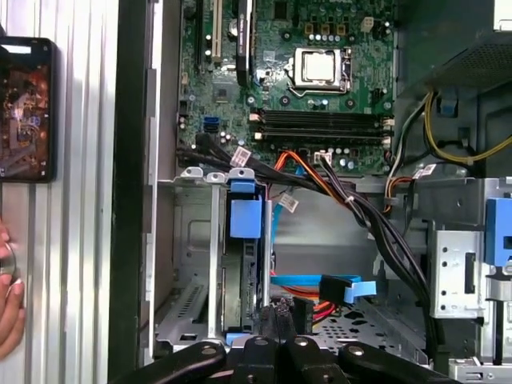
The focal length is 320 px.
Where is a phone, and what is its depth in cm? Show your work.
Position in the image: (28, 108)
Endpoints: (27, 37), (27, 182)
Size in pixels = 182 − 37 = 145 px
Physical size ≈ 16.6 cm
Depth = focal length × physical size ÷ size in pixels = 320 × 16.6 ÷ 145 = 36.6 cm
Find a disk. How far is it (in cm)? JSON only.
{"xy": [244, 218], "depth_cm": 21.8}
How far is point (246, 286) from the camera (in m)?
0.223
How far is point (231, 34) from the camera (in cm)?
35.1
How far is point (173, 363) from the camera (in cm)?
9.7
